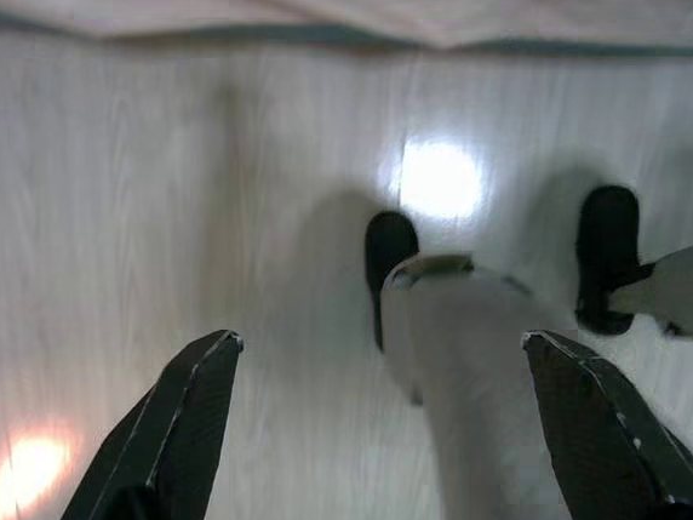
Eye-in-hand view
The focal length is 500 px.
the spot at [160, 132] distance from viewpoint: 62.7 centimetres.
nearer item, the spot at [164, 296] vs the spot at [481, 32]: The spot at [481, 32].
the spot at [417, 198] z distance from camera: 61.6 centimetres.
